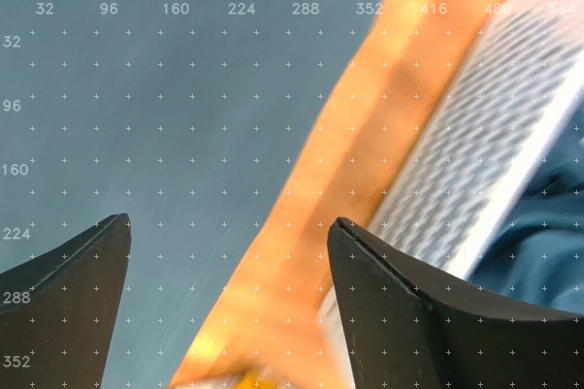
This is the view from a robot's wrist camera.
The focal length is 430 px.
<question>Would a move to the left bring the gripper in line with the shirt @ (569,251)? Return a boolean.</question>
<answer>False</answer>
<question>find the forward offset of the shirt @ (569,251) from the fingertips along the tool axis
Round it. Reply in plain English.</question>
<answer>Estimated 6 cm.</answer>
